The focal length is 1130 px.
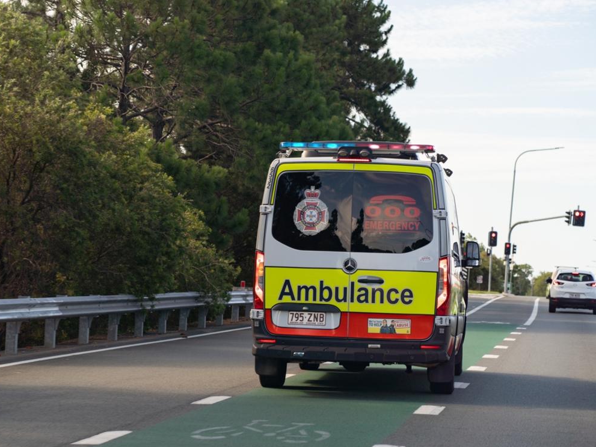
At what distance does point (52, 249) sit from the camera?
19.8 m

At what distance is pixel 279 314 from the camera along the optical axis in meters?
11.3

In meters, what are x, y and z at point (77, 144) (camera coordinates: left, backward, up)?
(3.72, -19.16, 1.34)

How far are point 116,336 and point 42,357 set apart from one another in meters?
3.79

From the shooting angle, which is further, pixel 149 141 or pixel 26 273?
pixel 149 141

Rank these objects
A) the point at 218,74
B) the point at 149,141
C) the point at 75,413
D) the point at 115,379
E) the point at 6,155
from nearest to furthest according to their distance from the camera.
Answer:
1. the point at 75,413
2. the point at 115,379
3. the point at 6,155
4. the point at 149,141
5. the point at 218,74

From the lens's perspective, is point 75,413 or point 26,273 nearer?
point 75,413

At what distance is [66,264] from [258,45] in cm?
1650

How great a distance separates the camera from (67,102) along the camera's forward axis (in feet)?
74.8

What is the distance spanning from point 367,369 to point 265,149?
18.8m

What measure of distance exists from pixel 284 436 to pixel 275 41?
27143 millimetres

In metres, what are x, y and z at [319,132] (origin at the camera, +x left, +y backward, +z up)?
(-0.68, -35.37, 2.83)

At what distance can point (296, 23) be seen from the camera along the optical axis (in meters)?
43.1

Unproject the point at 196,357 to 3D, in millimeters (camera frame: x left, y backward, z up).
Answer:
(1405, -15764, -1865)

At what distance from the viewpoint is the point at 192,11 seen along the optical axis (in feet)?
104

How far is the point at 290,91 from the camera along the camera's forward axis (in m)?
34.7

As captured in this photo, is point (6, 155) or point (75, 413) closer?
point (75, 413)

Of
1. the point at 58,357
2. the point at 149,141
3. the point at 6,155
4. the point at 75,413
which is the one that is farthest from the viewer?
the point at 149,141

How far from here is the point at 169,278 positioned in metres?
20.7

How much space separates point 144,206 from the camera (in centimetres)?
2105

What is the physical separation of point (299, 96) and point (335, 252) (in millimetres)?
24176

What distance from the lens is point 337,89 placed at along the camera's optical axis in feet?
178

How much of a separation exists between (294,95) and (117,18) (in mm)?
6624
